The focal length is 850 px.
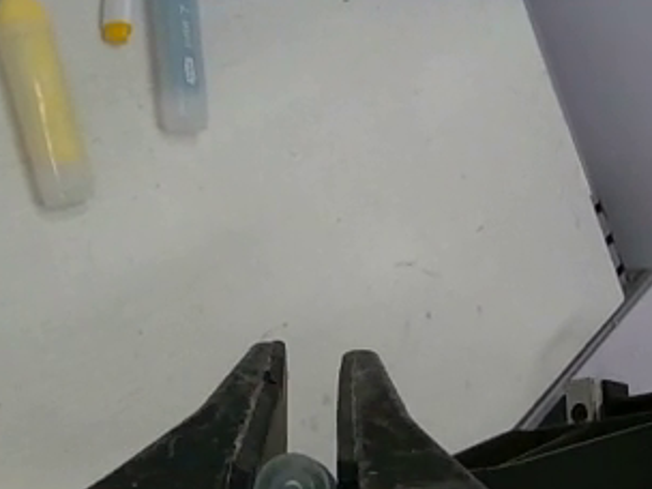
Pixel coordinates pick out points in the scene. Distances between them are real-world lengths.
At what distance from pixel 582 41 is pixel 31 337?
1.686 ft

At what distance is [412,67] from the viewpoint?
21.35 inches

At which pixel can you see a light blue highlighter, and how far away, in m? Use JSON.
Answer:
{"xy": [174, 16], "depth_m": 0.405}

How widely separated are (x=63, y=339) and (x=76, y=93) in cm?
10.9

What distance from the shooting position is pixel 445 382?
4.77 inches

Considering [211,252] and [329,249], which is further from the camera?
[329,249]

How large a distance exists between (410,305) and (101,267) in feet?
0.671

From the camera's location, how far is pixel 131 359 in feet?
1.243

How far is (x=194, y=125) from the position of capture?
16.02 inches

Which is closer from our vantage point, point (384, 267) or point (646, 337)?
point (384, 267)

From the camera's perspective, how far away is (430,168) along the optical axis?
1.770 feet

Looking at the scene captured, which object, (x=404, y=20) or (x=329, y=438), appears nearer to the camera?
(x=329, y=438)

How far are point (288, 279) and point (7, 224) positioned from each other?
15.1cm

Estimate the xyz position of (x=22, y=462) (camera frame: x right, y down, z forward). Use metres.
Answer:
(-0.122, 0.088, 0.339)

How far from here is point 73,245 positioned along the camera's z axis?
14.46 inches

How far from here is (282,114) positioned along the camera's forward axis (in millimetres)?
459

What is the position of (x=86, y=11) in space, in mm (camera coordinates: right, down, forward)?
(-108, -105, 387)

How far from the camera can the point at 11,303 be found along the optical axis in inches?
13.59
